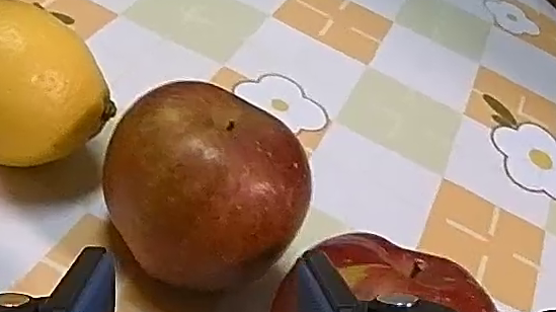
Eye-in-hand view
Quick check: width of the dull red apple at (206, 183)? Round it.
I'd put it at 6 cm.

